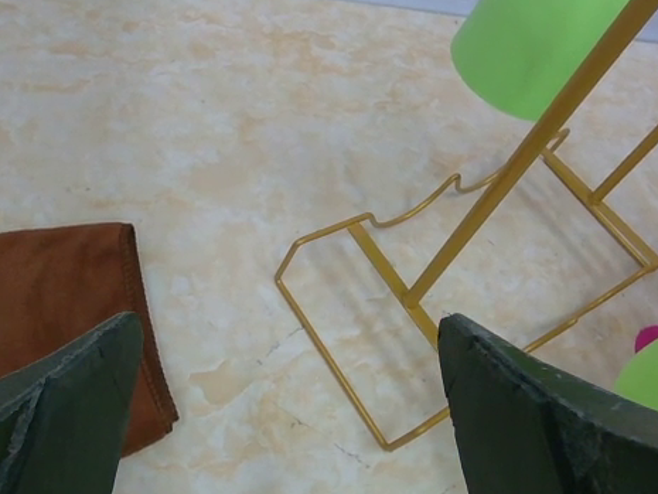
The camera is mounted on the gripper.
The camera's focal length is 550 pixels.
Between pixel (142, 210) and pixel (179, 412), the one that lies farther from the camera is pixel (142, 210).
The segment joining pixel (548, 237) and pixel (137, 255) has a length of 37.3 cm.
Comparing how far pixel (548, 237) and pixel (368, 443) are from the camera, the nearer is pixel (368, 443).
The distance from pixel (368, 443) to pixel (408, 480) is 3.5 cm.
Pixel (645, 194) sits 61.6 cm from the camera.
